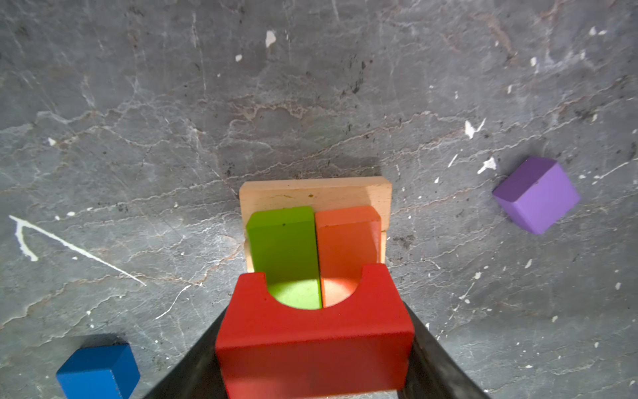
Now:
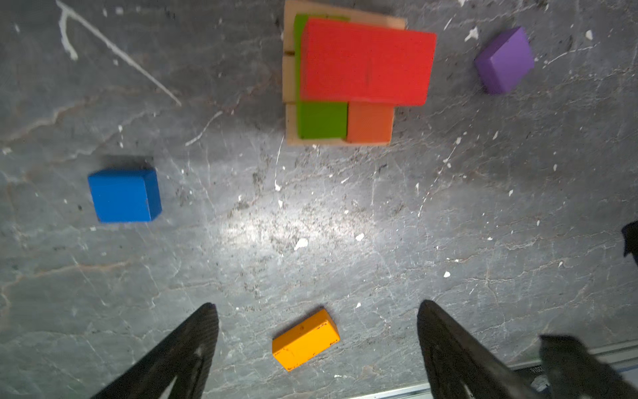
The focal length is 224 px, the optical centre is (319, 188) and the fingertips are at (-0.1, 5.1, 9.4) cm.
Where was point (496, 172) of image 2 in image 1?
[533, 300]
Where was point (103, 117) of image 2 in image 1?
[71, 305]
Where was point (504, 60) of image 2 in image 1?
[534, 203]
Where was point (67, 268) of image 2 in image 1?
out of view
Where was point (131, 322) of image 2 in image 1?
out of view
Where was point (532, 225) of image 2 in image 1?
[588, 348]
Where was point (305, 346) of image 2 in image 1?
out of view
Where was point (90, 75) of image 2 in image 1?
[52, 272]
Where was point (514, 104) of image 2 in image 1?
[553, 228]
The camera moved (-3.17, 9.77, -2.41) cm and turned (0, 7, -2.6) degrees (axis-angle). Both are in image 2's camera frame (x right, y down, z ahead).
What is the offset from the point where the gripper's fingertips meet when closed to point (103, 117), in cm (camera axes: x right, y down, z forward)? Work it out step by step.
Same point in image 1: (71, 305)
Lens distortion: small
With the camera's turn undone = (71, 305) rotated by (0, -7, 2.6) degrees = (-6, 311)
Disparity in y = 311 - 117 = 194 px
Pixels from centre = 311 - 188 = 123 px
Depth = (focal length * move down - pixels from centre * move ahead) / disparity = (224 * 9.77 - 123 * (-2.41)) / 194 = (2188.48 - (-296.43)) / 194 = 2484.91 / 194 = 12.8 cm
Right of the camera: about -12.3 cm
Down from the camera: about -3.8 cm
Offset = (right, down, depth) - fingertips = (-12.3, -3.8, 12.8) - (-0.1, 5.1, 9.4) = (-12.2, -8.9, 3.4) cm
Between the fingers? no
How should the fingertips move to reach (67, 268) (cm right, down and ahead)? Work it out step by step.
Same point in image 1: out of view, so can't triangulate
Estimated depth: about 15.9 cm
Right of the camera: about -17.9 cm
Down from the camera: about 5.4 cm
Offset = (right, down, depth) - fingertips = (-17.9, 5.4, 15.9) - (-0.1, 5.1, 9.4) = (-17.8, 0.3, 6.5) cm
Between the fingers? no
